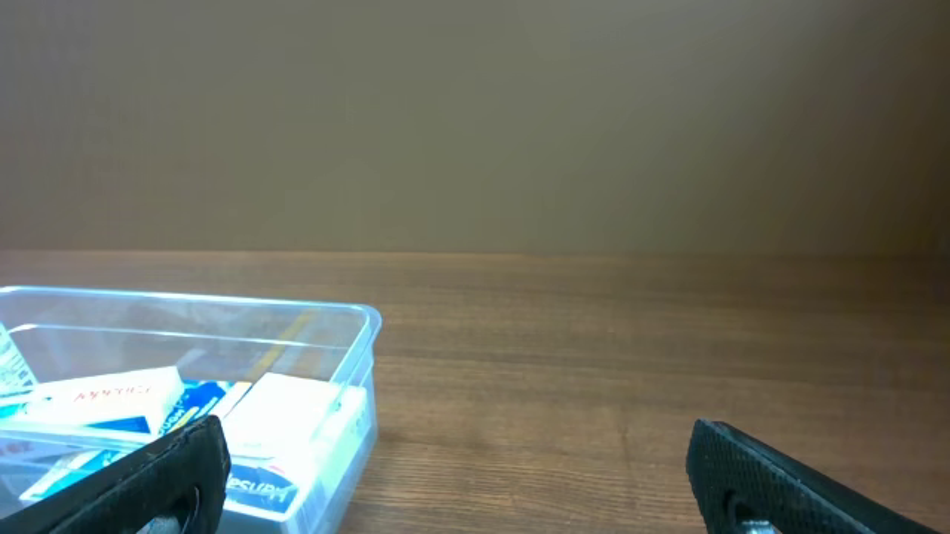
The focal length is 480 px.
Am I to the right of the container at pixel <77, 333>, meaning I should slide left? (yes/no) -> yes
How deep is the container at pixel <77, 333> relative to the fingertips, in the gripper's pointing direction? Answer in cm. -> Roughly 24.4 centimetres ahead of the tips.
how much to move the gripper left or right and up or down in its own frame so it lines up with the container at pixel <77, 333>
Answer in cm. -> It's 31.0 centimetres left and 13.2 centimetres down in the gripper's frame.
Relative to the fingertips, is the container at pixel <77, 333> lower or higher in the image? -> The container at pixel <77, 333> is higher in the image.
